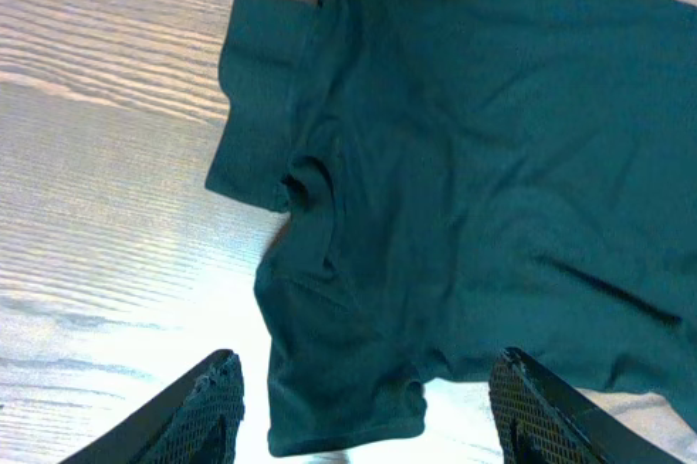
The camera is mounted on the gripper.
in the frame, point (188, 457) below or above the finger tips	Below
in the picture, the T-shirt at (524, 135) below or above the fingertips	Above
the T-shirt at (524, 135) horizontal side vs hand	Right
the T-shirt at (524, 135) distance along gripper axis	0.362m
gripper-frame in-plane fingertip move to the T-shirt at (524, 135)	0.152m right and 0.061m down
